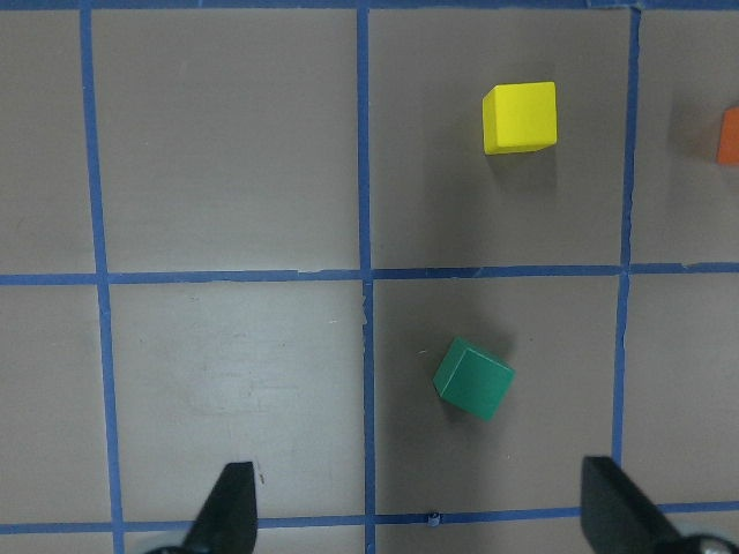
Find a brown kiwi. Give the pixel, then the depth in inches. I can't tell, because I don't see any brown kiwi.
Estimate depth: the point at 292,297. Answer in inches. 19.4in.
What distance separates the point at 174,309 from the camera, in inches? 19.3in.
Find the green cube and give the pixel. 473,379
